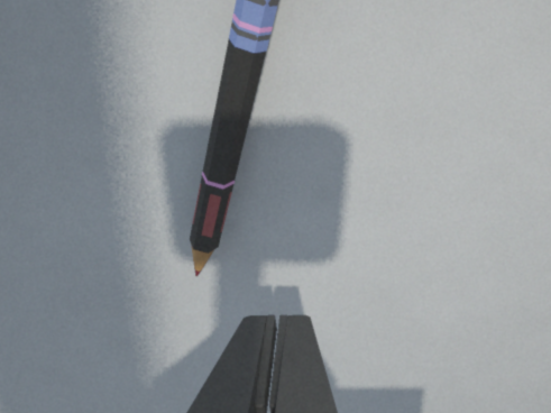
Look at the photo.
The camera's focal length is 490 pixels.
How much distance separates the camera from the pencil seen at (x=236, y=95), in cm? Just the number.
13.2

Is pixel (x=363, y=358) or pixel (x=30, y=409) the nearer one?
pixel (x=363, y=358)

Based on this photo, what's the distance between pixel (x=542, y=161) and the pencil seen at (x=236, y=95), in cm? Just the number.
9.1

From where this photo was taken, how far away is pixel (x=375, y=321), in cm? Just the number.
18.7

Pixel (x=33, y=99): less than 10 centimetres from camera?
No.

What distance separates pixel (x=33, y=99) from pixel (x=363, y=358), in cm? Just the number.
14.8

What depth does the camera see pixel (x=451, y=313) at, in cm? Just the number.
17.9

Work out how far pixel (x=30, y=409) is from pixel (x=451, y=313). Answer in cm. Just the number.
20.3

